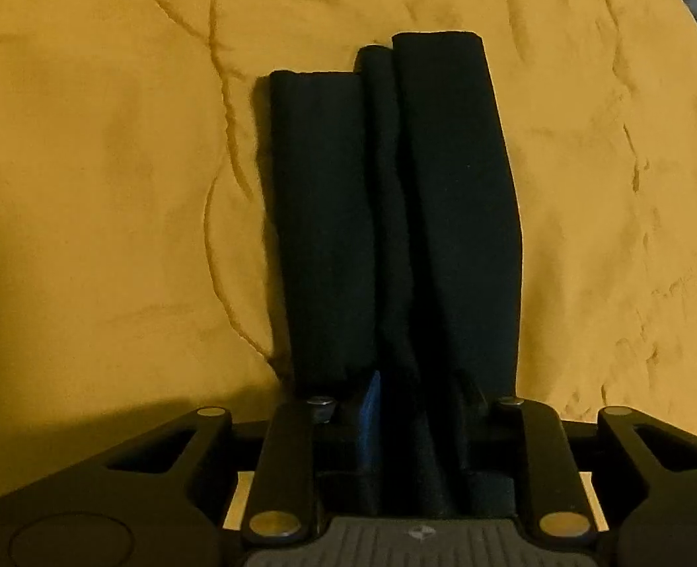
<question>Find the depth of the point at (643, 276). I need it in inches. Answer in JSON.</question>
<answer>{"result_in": 13.8}</answer>
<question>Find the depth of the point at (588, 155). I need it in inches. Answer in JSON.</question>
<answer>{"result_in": 11.4}</answer>
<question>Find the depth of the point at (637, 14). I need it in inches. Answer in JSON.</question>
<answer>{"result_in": 13.7}</answer>
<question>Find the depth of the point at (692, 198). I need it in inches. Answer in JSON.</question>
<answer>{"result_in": 18.9}</answer>
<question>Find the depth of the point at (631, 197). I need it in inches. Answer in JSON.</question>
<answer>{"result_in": 13.2}</answer>
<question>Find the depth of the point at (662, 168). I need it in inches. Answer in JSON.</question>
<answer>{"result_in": 15.6}</answer>
